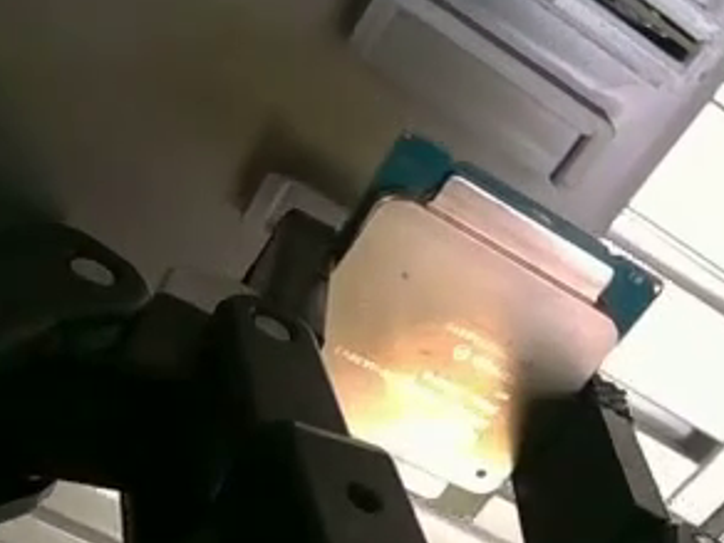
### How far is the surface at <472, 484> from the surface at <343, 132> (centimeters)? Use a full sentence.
As the crow flies, the surface at <472, 484> to the surface at <343, 132> is 9.8 centimeters.

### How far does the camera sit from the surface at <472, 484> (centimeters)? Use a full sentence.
From the viewpoint of this photo, the surface at <472, 484> is 15.1 centimeters away.

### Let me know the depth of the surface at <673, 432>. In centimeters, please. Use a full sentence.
The distance from the camera to the surface at <673, 432> is 26.6 centimeters.

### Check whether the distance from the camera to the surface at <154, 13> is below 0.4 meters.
yes

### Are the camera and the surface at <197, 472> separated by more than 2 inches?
yes

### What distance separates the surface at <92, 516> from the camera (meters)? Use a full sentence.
The surface at <92, 516> is at a depth of 0.282 meters.

